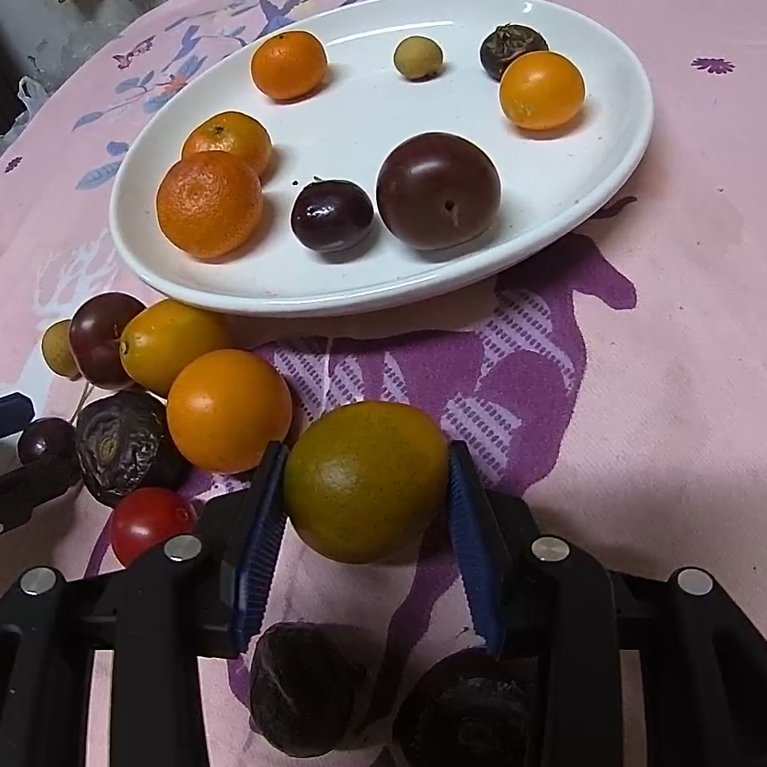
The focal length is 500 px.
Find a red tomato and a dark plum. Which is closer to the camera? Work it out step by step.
Red tomato: pixel (152, 513), depth ~ 12.7 cm
Dark plum: pixel (331, 218), depth ~ 16.6 cm
Depths: 12.7 < 16.6
Answer: red tomato
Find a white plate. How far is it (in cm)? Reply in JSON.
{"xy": [335, 135], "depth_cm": 23.8}
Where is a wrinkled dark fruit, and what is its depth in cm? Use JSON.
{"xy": [304, 685], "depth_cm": 9.1}
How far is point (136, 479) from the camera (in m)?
0.144
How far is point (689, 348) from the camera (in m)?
0.131
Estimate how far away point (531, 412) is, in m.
0.137
